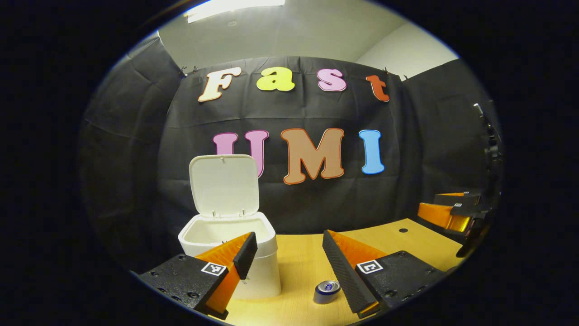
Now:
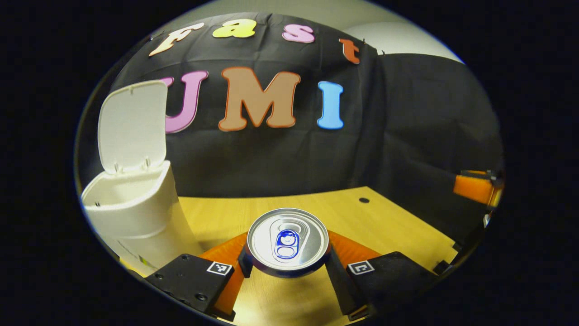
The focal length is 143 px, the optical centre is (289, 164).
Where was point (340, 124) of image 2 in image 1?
[381, 168]
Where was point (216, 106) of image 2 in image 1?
[278, 163]
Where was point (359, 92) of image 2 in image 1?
[395, 131]
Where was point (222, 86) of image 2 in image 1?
[282, 146]
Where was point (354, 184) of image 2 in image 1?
[397, 218]
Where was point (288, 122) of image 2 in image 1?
[338, 173]
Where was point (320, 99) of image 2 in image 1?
[363, 148]
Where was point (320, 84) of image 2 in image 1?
[360, 133]
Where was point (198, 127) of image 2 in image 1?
[265, 179]
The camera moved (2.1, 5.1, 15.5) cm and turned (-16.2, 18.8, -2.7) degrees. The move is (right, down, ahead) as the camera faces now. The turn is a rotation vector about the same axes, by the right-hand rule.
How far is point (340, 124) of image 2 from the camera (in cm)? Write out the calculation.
Same point in image 1: (381, 168)
Lens distortion: too large to triangulate
Depth by eye ~ 66.3 cm
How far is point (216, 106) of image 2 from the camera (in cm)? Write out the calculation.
Same point in image 1: (278, 163)
Lens distortion: too large to triangulate
Depth by eye ~ 47.6 cm
